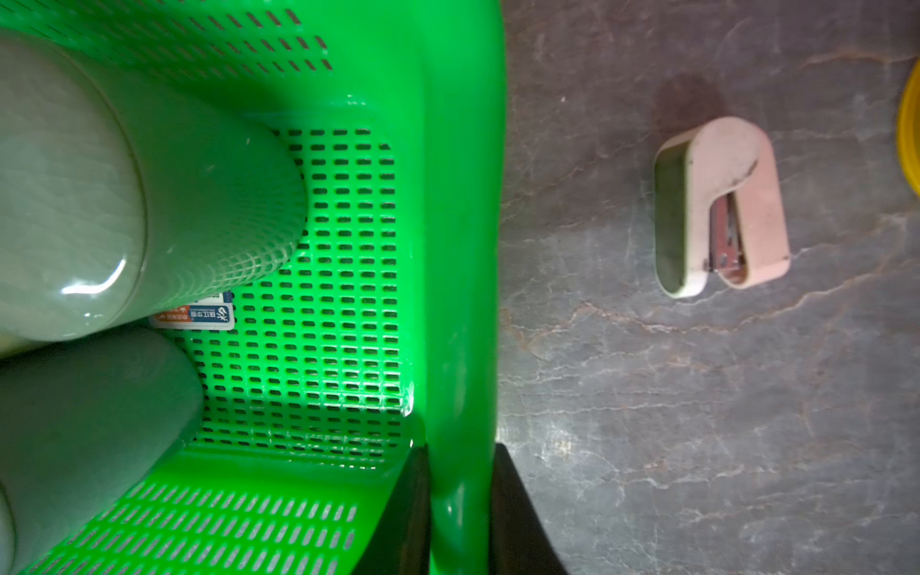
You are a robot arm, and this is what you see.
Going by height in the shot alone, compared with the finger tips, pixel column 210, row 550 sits lower.
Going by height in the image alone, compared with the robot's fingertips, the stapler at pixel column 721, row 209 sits higher.
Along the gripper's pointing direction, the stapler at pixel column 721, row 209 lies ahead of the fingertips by 6.5 cm.
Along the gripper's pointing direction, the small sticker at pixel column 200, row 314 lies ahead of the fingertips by 9.3 cm.
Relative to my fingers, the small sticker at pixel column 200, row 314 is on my left.
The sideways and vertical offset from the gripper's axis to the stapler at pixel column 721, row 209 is 10.5 cm to the right and 5.5 cm up.
